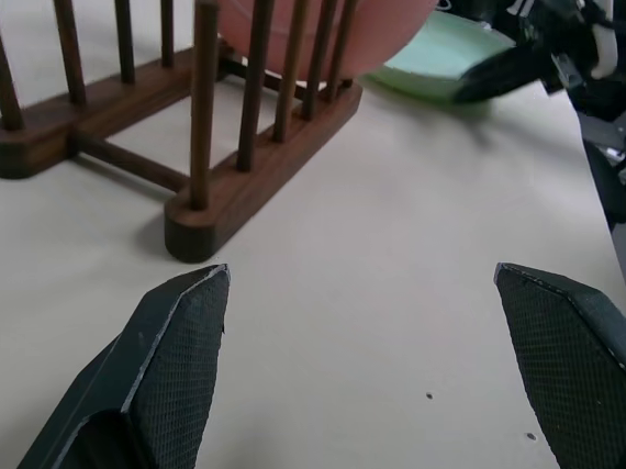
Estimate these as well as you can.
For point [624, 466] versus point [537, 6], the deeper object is point [537, 6].
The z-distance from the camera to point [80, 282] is 16 cm.
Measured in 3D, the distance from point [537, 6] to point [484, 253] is 22 cm.
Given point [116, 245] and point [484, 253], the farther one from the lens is point [484, 253].
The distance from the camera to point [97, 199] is 20 cm.
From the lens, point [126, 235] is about 18 cm away.
